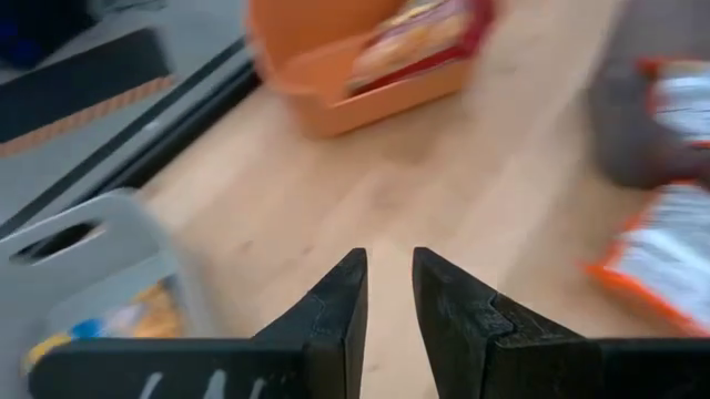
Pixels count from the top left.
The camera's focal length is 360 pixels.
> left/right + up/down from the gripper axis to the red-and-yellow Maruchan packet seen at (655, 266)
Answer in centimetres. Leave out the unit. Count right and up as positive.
[18.0, -6.1]
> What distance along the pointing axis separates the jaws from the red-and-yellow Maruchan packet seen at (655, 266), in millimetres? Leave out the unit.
105
